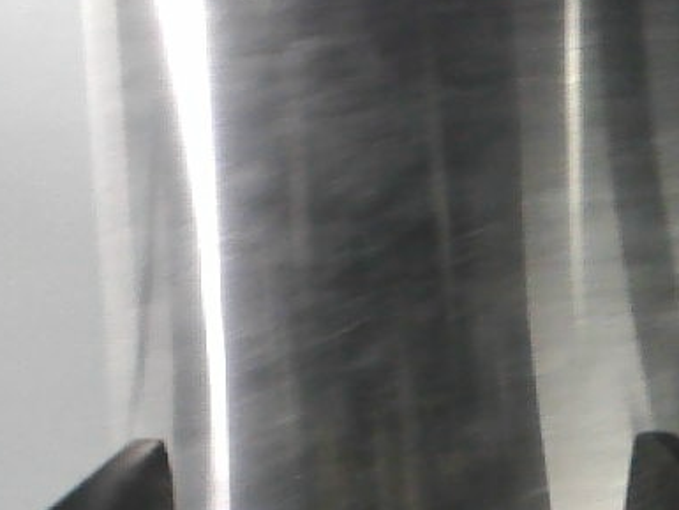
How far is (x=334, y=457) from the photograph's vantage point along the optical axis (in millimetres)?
222

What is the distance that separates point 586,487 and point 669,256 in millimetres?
63

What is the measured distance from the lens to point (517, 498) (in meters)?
0.220

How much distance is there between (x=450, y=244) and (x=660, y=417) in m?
0.069

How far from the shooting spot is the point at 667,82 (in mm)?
223

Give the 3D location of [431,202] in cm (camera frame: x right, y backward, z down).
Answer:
(2.4, -22.6, -1.4)

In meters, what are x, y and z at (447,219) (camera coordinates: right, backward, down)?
(0.028, -0.226, -0.009)

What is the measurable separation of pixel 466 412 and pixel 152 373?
81 mm

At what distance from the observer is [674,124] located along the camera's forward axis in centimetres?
22.3

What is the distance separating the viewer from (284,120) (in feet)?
0.750

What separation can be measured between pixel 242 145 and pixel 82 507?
0.143 metres

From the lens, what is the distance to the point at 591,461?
219 millimetres

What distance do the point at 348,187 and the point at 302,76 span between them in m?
0.031

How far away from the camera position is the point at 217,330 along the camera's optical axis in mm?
226

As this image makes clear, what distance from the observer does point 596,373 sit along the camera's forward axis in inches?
8.69

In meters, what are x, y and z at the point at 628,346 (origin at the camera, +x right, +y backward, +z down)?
(0.075, -0.220, 0.024)

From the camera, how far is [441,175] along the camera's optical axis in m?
0.227

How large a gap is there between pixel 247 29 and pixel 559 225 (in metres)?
0.096
